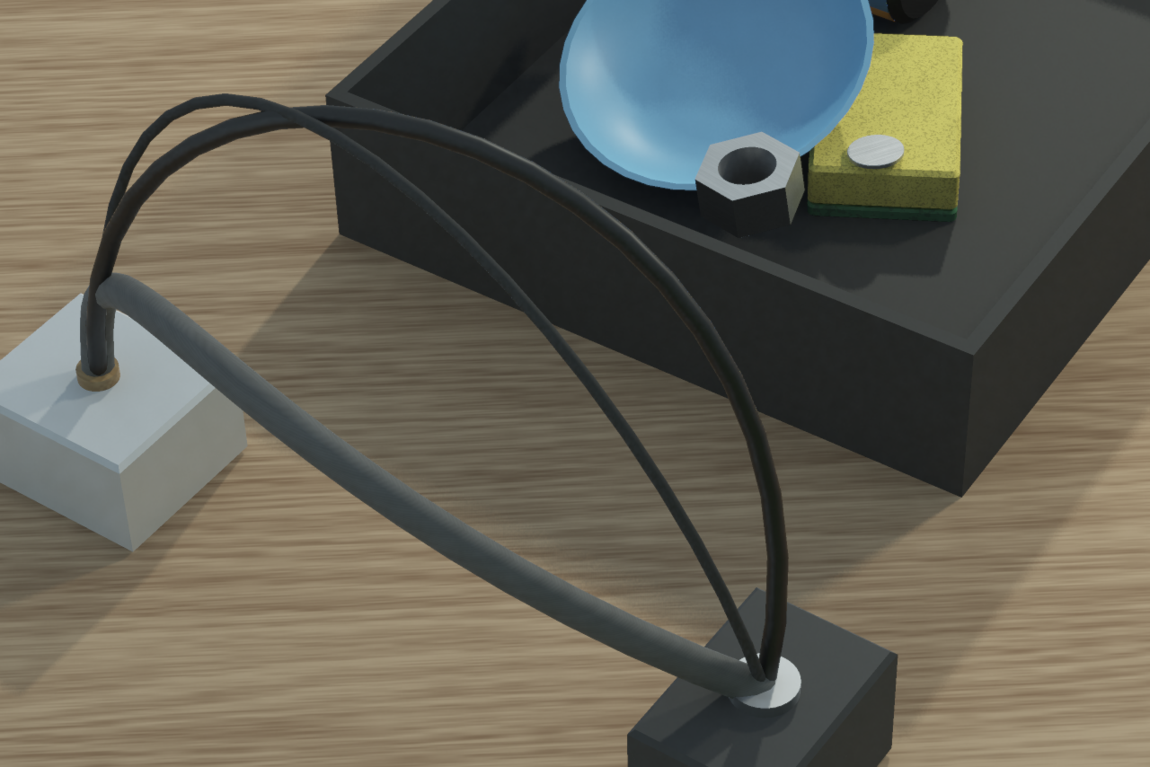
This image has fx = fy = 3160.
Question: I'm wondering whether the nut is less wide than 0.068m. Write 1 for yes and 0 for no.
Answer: 1

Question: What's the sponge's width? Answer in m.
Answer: 0.05m

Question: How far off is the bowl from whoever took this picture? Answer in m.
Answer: 1.38m

